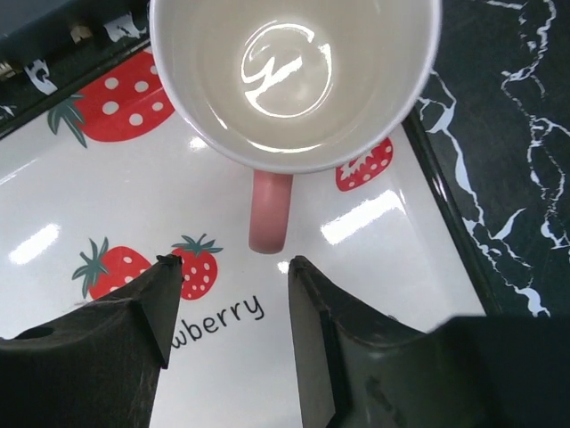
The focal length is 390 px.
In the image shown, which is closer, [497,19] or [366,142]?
[366,142]

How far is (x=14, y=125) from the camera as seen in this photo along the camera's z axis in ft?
0.690

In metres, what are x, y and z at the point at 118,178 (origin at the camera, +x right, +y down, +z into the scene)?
(-0.099, -0.021, 0.221)

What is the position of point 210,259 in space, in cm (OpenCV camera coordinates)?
(-4.6, 2.8, 23.3)

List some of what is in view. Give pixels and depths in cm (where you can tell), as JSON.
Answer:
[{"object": "strawberry tray", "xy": [9, 197], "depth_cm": 22.1}, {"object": "pink mug", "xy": [293, 80], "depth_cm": 20.6}, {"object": "handle", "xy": [271, 209]}]

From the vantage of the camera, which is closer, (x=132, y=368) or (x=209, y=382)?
(x=132, y=368)

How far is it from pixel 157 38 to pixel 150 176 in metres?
0.125

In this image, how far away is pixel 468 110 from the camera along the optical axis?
219 millimetres

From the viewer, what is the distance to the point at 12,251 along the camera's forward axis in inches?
9.03

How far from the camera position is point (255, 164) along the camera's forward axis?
114 mm

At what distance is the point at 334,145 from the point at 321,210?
105mm

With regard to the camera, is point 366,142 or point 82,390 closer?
point 82,390

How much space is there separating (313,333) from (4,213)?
0.227m

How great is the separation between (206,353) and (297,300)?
0.155 metres

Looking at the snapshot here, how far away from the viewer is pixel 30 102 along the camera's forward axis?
8.36 inches

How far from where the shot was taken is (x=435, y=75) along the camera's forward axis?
0.215 meters

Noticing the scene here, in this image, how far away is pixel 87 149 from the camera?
21.6 cm

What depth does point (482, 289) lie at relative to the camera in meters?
0.239
